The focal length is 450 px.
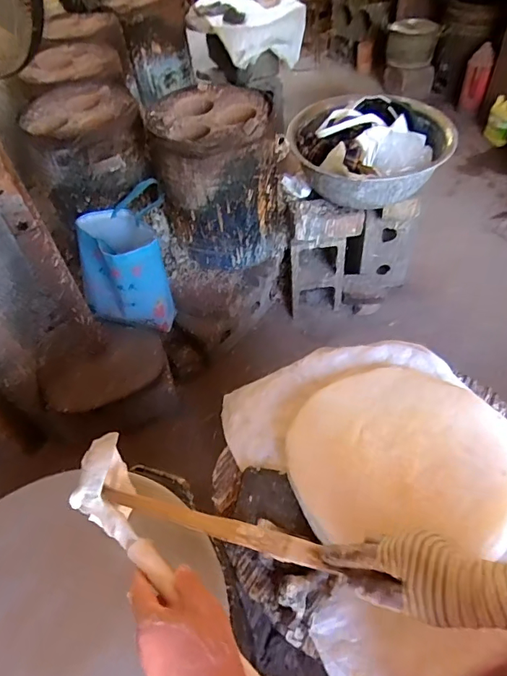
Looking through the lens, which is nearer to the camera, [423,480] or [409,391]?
[423,480]

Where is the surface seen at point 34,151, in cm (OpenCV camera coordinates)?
(-69.8, -59.4, 144.7)

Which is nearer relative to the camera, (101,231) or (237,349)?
(101,231)

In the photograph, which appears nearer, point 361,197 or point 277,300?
point 361,197

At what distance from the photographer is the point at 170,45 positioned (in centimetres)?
231.7

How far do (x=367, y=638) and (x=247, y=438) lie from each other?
1.202 ft

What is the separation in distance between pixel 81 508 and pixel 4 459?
136.9 cm

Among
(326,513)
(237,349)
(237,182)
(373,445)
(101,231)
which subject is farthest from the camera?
(237,349)

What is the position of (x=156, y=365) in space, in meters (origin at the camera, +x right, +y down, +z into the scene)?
(-0.326, 0.093, 1.526)

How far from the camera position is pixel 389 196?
4.787 feet

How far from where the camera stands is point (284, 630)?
65.4cm

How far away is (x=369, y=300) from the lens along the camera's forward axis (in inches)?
73.76

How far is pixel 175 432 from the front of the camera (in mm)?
1545

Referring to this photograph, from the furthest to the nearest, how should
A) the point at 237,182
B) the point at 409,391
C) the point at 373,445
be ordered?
the point at 237,182
the point at 409,391
the point at 373,445

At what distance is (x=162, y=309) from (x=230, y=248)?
1.009 feet

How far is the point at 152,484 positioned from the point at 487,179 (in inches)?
103.97

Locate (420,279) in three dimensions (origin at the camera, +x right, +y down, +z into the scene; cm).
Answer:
(74.6, -25.9, 202.8)

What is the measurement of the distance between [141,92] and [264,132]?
1.429 m

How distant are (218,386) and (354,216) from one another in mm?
793

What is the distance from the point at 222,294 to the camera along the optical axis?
62.77 inches

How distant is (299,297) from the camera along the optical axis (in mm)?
1904

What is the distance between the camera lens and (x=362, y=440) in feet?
2.652

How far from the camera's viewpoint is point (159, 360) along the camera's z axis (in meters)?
1.545
